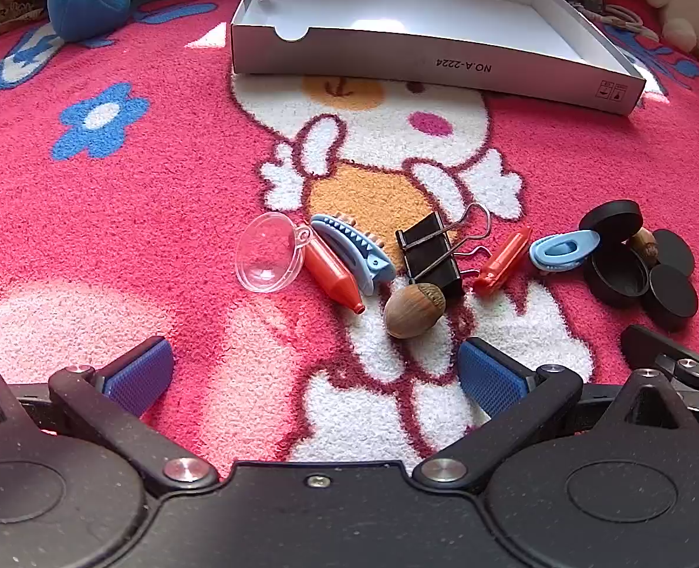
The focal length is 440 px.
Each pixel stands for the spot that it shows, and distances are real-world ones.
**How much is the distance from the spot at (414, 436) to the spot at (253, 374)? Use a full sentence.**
The spot at (414, 436) and the spot at (253, 374) are 5.8 cm apart.

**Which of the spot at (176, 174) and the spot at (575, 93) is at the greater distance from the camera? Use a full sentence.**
In this photo, of the spot at (176, 174) and the spot at (575, 93), the more distant one is the spot at (575, 93).

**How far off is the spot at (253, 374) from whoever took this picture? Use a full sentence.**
The z-distance from the camera to the spot at (253, 374) is 14.7 cm.

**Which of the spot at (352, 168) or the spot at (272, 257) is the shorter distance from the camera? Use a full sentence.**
Between the spot at (352, 168) and the spot at (272, 257), the lens is nearest to the spot at (272, 257).

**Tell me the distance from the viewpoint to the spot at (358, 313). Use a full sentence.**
The z-distance from the camera to the spot at (358, 313) is 15.6 cm.

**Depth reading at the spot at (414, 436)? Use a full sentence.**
Measured from the camera, the spot at (414, 436) is 13.8 cm away.

